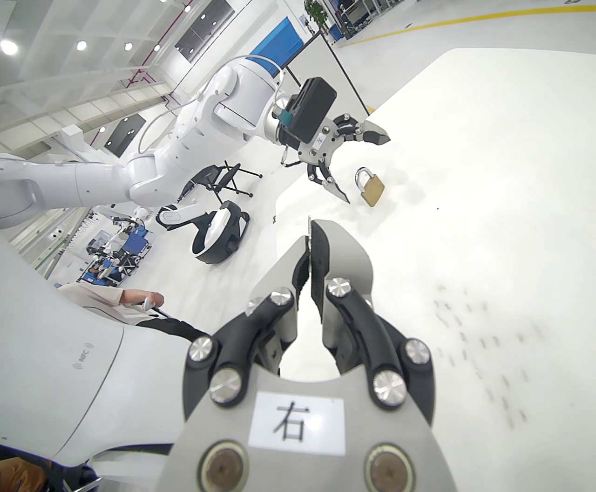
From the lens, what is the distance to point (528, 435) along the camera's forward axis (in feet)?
0.419

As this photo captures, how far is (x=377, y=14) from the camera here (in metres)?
4.489

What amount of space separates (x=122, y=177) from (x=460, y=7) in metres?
4.145

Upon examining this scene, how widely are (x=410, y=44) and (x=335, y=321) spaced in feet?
13.057

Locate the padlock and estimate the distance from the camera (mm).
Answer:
(370,187), 362 mm

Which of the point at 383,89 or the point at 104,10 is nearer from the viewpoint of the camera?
the point at 383,89

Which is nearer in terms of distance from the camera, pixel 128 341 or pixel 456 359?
pixel 456 359

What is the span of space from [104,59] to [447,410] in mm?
6877

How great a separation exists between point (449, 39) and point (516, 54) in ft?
9.251

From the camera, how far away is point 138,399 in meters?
0.320

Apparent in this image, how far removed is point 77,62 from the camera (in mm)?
3653

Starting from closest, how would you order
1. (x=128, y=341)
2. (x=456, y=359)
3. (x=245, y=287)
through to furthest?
(x=456, y=359) < (x=128, y=341) < (x=245, y=287)

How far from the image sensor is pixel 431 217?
28.1cm

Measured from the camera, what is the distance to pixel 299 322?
333 millimetres

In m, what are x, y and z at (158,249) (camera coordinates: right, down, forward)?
(-2.984, 0.238, 4.771)

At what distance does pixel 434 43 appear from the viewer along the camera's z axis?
2351mm

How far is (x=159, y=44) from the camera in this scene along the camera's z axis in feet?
16.378

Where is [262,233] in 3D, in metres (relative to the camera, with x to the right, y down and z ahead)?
(-0.374, -0.050, 2.430)

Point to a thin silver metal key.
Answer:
(309, 227)
